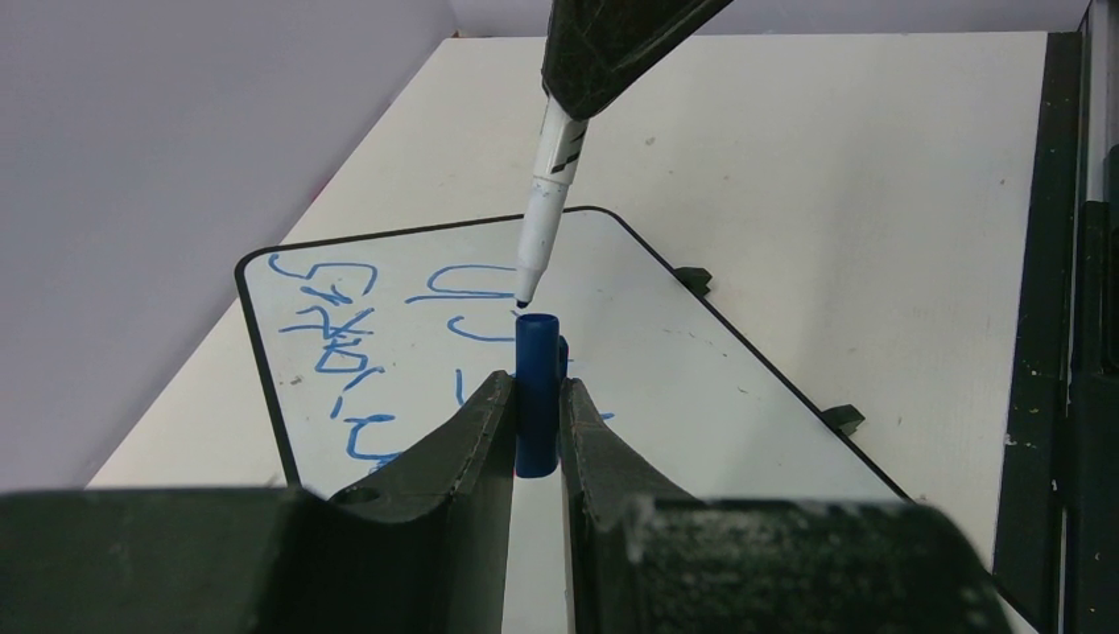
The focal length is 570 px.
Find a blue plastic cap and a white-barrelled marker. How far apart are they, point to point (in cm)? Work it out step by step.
Blue plastic cap: pixel (536, 354), depth ≈ 14.1 cm
White-barrelled marker: pixel (548, 185), depth ≈ 12.8 cm
Offset in the image plane ≈ 3.8 cm
Depth offset = 14.1 - 12.8 = 1.3 cm
Straight-line distance = √(offset in the image plane² + depth offset²) = √(3.8² + 1.3²) = 4.0 cm
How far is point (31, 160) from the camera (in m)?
0.46
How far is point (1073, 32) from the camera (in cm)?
50.5
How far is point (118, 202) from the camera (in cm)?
52.2
